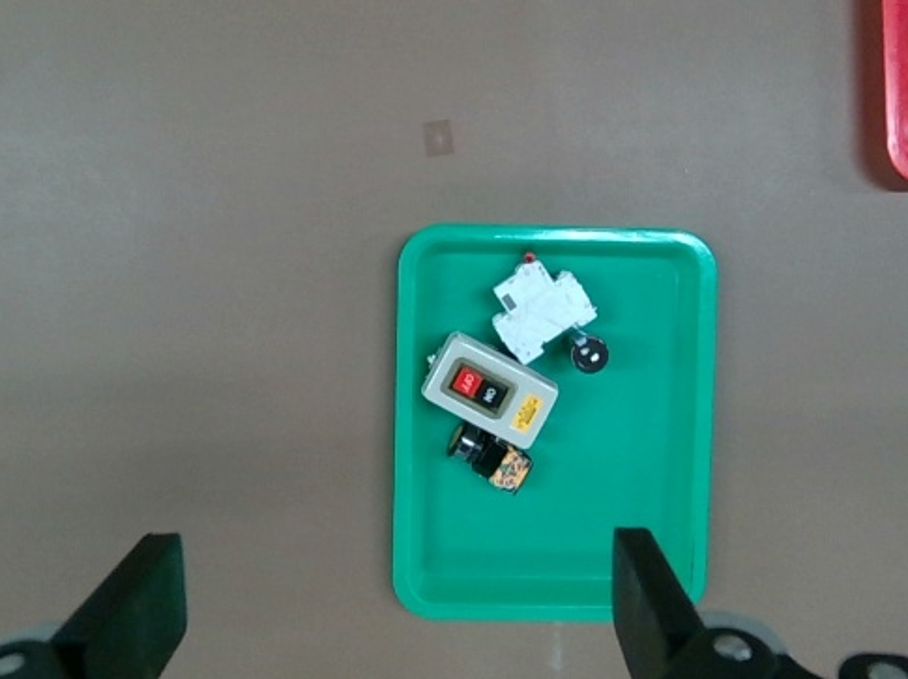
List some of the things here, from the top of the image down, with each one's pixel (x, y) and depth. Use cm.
1. white plastic circuit breaker: [540, 307]; 58.9 cm
2. black cylindrical component: [588, 354]; 57.2 cm
3. white plastic circuit breaker: [487, 390]; 57.3 cm
4. green plastic tray: [629, 444]; 62.6 cm

